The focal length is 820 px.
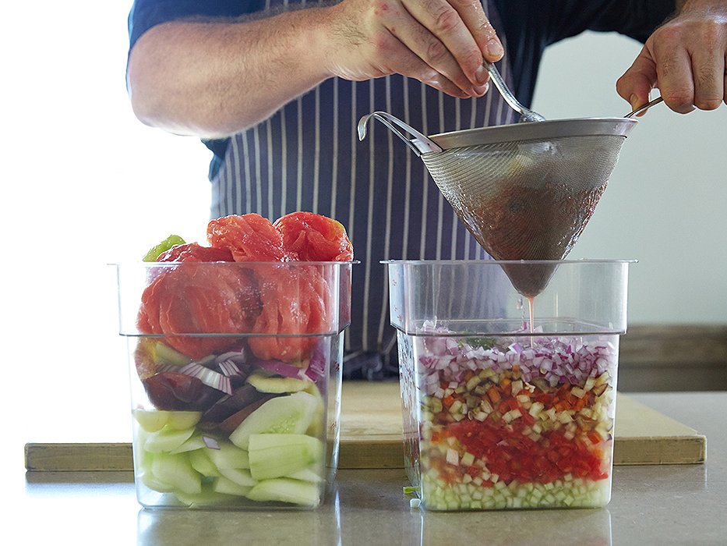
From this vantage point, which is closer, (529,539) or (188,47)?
(529,539)

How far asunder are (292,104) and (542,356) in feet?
2.77

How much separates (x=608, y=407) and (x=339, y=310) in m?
0.22

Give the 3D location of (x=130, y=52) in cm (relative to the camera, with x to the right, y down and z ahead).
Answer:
(-38, -36, 132)

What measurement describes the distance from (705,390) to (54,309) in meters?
2.03

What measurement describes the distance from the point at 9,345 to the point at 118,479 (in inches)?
75.1

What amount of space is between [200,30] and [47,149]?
1.43 meters

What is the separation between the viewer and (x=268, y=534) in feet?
1.96

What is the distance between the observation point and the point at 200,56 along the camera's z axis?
1.21 meters

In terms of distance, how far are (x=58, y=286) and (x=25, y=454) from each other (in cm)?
179

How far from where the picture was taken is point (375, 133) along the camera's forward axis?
134 cm

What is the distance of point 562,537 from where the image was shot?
1.93 feet

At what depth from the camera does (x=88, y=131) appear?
2.47 meters

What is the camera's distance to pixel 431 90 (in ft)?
4.39

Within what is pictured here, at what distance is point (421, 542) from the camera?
585mm

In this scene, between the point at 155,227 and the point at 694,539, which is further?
the point at 155,227

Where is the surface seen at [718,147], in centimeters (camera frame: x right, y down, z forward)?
(109, -39, 250)

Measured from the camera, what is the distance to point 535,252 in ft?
2.52

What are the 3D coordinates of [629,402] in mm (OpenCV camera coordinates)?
(326, 158, 999)

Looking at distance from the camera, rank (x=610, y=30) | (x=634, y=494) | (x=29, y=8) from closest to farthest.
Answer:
(x=634, y=494)
(x=610, y=30)
(x=29, y=8)

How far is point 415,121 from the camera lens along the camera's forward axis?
4.44ft

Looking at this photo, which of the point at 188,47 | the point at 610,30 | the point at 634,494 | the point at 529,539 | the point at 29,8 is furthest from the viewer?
the point at 29,8

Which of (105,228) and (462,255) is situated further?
(105,228)
